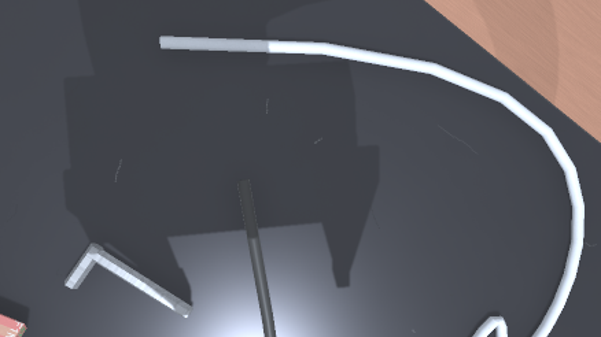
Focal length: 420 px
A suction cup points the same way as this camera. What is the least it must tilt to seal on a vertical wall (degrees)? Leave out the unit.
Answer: 81
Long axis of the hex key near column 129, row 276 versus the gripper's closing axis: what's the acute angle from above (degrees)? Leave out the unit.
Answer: 36
